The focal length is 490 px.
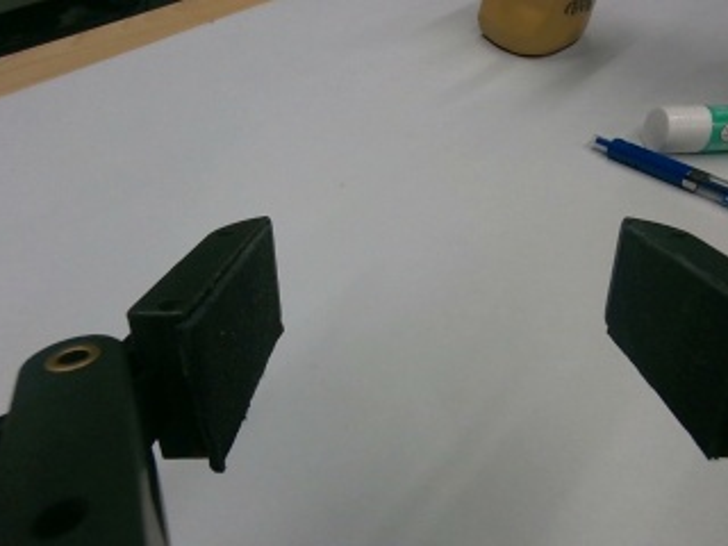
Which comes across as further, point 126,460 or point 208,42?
point 208,42

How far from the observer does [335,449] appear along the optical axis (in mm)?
171

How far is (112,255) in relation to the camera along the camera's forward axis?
0.234 meters

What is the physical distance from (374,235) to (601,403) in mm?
122

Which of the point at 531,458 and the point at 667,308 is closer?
the point at 667,308

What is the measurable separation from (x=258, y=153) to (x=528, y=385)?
190 millimetres

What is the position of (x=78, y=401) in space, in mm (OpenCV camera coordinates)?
(-36, 16, 66)

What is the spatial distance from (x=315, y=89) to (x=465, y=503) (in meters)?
0.259

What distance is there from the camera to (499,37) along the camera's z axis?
33.9cm

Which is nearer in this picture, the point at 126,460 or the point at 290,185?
the point at 126,460

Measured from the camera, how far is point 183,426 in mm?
79

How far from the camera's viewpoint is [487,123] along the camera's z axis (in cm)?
29.1

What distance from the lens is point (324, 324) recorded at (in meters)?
0.205

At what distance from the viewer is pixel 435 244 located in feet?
0.756

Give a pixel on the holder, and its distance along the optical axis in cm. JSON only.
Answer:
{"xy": [535, 26], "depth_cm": 32.0}

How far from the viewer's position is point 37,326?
210mm

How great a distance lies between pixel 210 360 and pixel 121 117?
277 millimetres

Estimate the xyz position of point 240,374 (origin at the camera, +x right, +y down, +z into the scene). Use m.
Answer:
(-0.022, 0.018, 0.089)
